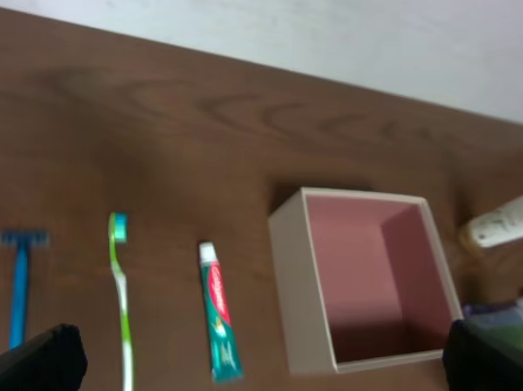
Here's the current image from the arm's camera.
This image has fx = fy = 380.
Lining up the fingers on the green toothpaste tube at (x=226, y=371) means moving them 2.9 centimeters left and 26.0 centimeters down.
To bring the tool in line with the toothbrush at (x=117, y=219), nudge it left.
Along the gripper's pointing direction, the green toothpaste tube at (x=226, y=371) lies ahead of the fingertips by 21.2 centimeters.
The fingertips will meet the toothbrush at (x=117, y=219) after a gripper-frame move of 15.1 centimeters left, 12.5 centimeters down and 29.8 centimeters forward.
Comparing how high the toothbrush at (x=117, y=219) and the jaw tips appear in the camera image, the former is higher.
